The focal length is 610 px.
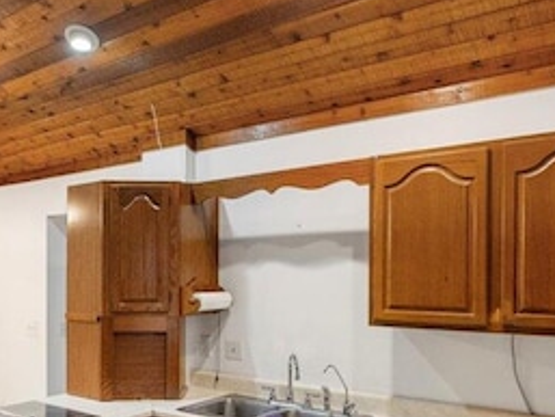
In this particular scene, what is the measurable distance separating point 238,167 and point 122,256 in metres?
0.84

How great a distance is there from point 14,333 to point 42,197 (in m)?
1.17

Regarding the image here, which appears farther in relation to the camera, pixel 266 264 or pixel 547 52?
pixel 266 264

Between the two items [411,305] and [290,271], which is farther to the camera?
[290,271]

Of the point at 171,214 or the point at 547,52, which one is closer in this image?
the point at 547,52

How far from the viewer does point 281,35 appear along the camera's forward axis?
2.74 m

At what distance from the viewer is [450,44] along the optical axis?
108 inches

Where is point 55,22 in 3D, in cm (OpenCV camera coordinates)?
(-102, -85, 271)

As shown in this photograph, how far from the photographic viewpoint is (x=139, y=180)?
362cm

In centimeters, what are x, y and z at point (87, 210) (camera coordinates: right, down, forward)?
(-105, 1, 325)

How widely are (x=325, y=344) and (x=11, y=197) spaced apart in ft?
9.62

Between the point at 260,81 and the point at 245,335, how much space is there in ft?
4.59

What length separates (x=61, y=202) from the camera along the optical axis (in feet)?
14.5

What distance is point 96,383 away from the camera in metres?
3.15

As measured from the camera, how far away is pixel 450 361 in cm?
297

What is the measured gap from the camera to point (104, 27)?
8.98 ft

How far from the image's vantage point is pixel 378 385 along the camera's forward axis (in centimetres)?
311

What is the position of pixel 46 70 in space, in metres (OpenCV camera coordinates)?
(-1.23, -0.74, 3.11)

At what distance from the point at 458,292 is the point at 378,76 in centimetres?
102

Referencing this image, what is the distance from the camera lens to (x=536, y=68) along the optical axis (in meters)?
2.85

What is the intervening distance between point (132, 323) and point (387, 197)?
1465mm
